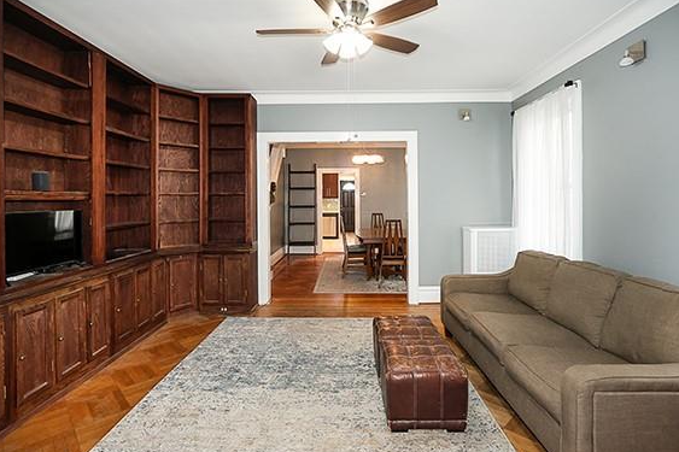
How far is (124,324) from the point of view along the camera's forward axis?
4.14 meters

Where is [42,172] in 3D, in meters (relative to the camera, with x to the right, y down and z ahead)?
(-2.16, -0.39, 3.32)

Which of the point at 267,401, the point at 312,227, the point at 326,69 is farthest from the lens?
the point at 312,227

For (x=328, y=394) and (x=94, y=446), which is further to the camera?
(x=328, y=394)

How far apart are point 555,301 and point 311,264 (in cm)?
681

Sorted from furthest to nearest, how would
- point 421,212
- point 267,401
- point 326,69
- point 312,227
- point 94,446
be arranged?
point 312,227 → point 421,212 → point 326,69 → point 267,401 → point 94,446

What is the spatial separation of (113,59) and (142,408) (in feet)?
9.95

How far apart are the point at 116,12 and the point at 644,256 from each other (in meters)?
4.18

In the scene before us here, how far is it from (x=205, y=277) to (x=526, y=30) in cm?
421

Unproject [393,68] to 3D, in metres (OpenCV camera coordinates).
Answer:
(0.56, -1.63, 4.64)

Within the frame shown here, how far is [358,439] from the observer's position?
2442 mm

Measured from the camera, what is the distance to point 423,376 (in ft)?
7.93

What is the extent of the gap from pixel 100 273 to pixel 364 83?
3402 mm

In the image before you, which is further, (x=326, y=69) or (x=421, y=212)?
(x=421, y=212)

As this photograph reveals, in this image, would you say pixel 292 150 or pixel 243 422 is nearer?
pixel 243 422

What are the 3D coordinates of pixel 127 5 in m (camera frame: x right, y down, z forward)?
(-1.48, -1.54, 3.18)

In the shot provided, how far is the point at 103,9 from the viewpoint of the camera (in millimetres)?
3232

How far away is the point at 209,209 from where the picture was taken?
565 cm

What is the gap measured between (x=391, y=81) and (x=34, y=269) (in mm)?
3892

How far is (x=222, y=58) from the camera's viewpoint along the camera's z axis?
170 inches

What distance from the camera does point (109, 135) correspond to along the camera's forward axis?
447 cm

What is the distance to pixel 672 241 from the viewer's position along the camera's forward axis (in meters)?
2.88

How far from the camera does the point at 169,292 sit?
509cm
